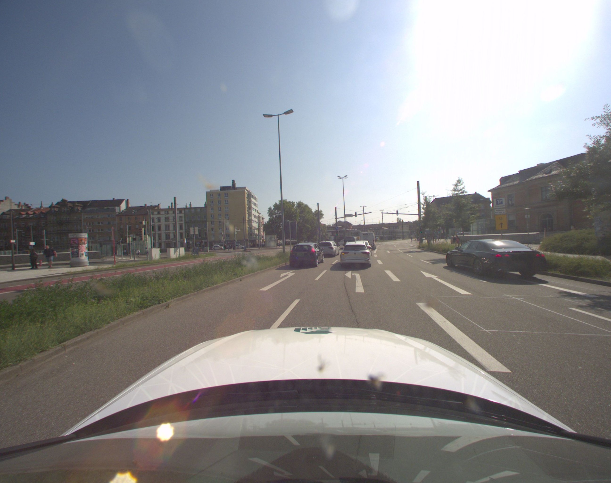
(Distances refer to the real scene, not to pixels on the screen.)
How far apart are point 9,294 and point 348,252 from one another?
541 inches

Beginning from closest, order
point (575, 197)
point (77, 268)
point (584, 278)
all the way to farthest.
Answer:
point (584, 278) → point (575, 197) → point (77, 268)

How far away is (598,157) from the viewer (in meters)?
7.41

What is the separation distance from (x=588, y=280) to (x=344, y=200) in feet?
134

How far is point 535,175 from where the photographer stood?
4237 cm

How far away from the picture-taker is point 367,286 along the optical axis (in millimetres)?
7563

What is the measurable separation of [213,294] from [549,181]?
12702 millimetres

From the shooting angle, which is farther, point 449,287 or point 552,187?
point 552,187

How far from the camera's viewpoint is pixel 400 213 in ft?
126

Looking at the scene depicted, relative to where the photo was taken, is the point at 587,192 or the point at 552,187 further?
the point at 552,187

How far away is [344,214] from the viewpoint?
1570 inches

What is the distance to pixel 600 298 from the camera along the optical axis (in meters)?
5.50

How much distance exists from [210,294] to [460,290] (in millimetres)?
7399

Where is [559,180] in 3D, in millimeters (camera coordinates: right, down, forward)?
(9144, -2165, 8385)

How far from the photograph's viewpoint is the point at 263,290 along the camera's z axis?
721cm

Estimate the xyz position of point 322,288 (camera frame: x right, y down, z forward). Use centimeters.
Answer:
(40, 155, 740)

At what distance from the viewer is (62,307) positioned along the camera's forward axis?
13.5 feet

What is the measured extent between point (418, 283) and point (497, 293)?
2097 mm

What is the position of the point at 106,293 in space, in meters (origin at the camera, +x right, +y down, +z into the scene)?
(-4.75, 1.23, 5.33)

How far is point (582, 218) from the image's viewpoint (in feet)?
26.8

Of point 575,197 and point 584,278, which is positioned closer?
point 584,278

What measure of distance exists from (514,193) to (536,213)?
6.33m

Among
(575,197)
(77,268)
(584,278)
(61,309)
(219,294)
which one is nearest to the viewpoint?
(61,309)
